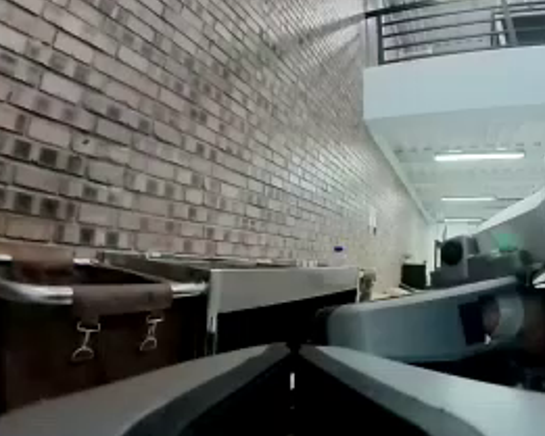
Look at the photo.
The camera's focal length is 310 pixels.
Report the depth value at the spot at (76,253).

About 0.8 meters

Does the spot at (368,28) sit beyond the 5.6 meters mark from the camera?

Nope

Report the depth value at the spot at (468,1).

About 2.8 meters

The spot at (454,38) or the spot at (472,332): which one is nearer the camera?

The spot at (472,332)

